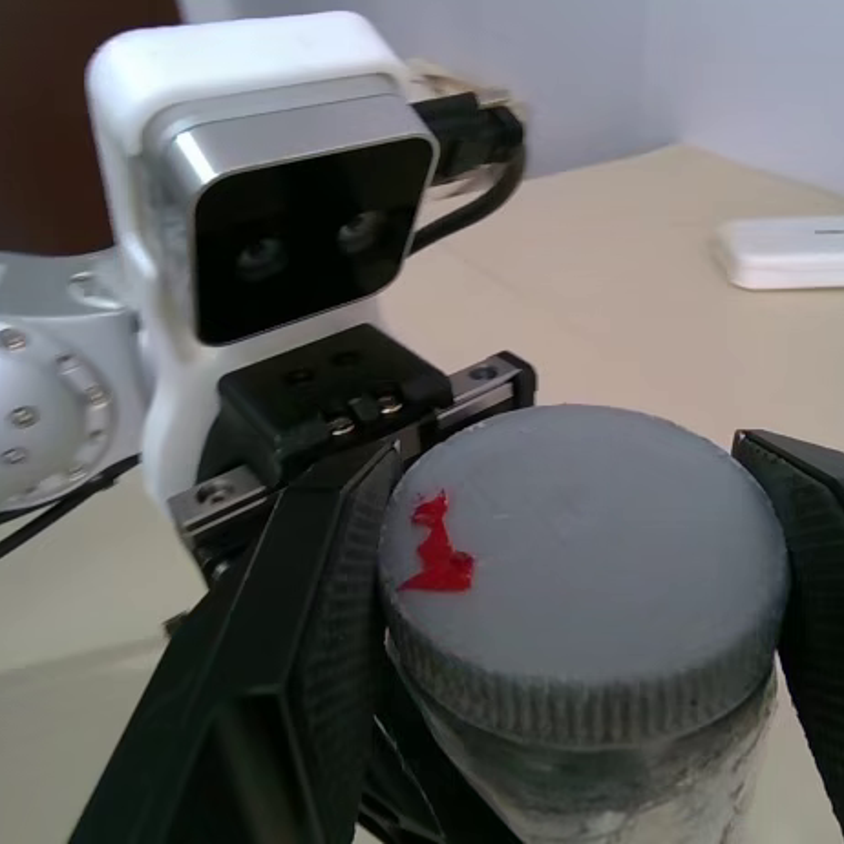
1. Does the width of the lid at <589, 570> exceed 90 millimetres?
No.
2. At what distance from the camera does the lid at <589, 570> appear (mm)? A rough figure will do. Tell me briefly.
Its depth is about 80 millimetres.
